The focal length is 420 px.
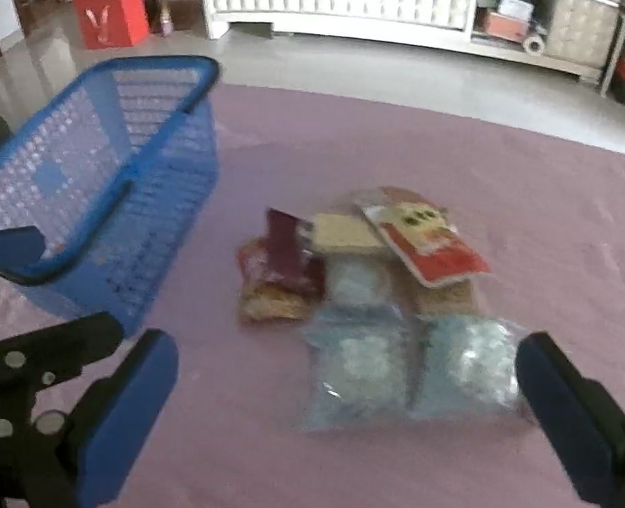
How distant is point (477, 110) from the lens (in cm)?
124.0

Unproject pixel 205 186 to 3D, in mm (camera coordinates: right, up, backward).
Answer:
(-109, 66, -407)

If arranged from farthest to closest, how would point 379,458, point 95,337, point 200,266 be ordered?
point 200,266 > point 379,458 > point 95,337

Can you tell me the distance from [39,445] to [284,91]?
0.54 metres

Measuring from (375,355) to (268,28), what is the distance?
180.2cm

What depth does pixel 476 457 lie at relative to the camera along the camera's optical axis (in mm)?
251

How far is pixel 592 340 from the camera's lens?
0.952ft

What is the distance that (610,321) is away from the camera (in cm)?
29.8

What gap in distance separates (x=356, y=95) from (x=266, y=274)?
1.14m

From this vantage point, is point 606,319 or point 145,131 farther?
point 145,131

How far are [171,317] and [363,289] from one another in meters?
0.16

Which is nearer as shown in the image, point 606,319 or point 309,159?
point 606,319

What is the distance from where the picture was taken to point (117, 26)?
163.9 centimetres

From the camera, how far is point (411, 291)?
33.0 centimetres

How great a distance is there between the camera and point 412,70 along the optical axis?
139.6 centimetres

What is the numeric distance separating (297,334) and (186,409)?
0.11 m

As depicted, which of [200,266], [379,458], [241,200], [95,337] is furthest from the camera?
[241,200]

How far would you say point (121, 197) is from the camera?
0.25m

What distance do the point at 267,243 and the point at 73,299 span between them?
6.52 inches

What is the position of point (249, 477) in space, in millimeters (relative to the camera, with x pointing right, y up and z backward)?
(-45, -155, -256)

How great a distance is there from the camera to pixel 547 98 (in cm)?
127.6

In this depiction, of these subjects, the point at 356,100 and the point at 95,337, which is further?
the point at 356,100

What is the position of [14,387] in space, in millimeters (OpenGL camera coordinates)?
(-86, -40, -92)
